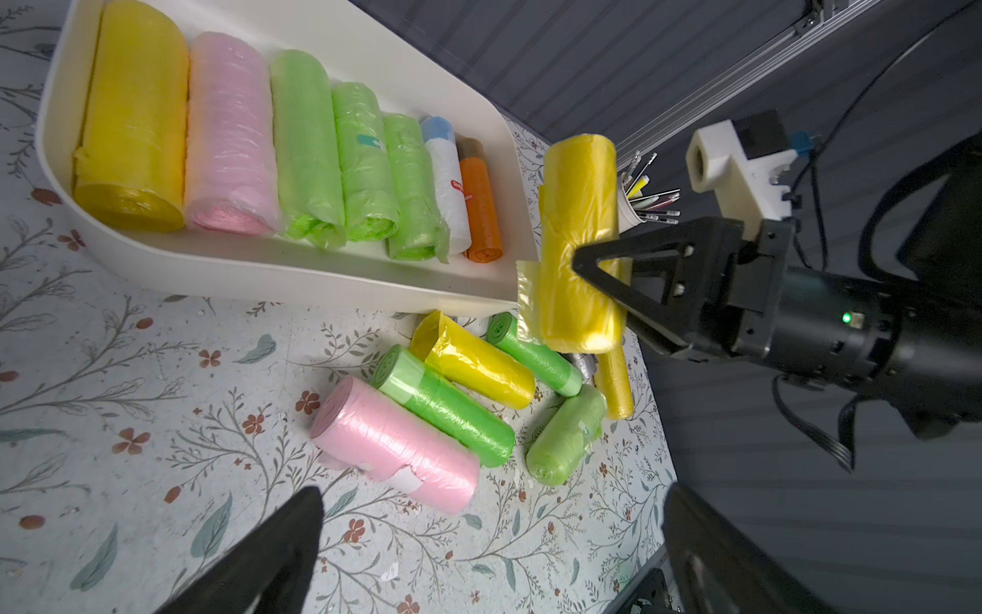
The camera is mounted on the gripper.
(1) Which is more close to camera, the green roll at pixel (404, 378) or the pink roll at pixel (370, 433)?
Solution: pink roll
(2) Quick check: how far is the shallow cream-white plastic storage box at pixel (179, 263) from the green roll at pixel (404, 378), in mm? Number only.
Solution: 156
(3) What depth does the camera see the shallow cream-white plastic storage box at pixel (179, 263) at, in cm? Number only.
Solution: 17.6
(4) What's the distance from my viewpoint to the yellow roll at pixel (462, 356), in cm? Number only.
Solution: 32.1
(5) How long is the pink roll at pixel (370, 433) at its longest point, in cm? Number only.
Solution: 13.6
